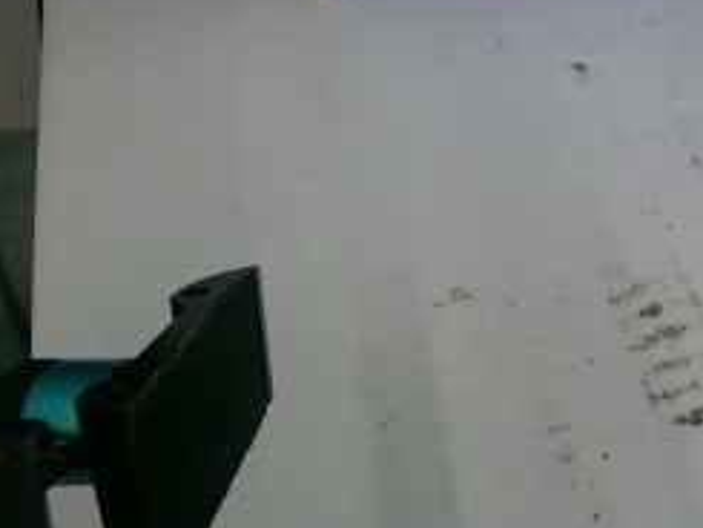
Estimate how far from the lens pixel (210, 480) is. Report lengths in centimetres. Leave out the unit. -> 9
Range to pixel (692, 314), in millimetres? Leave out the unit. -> 247
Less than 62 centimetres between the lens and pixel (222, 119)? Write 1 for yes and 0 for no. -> 1
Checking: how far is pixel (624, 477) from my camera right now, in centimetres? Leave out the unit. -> 22
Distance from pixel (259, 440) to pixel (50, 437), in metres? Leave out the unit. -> 0.17
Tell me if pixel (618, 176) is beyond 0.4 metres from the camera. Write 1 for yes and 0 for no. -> 0
